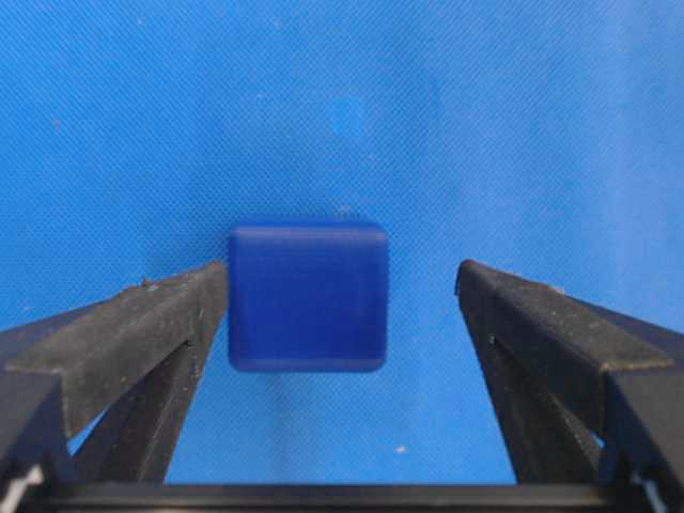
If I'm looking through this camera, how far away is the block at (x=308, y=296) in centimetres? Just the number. 16.5
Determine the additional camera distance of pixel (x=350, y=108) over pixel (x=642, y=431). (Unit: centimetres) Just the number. 11.3
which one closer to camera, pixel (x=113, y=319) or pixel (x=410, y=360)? pixel (x=113, y=319)
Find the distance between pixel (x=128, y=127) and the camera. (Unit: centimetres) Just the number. 19.8
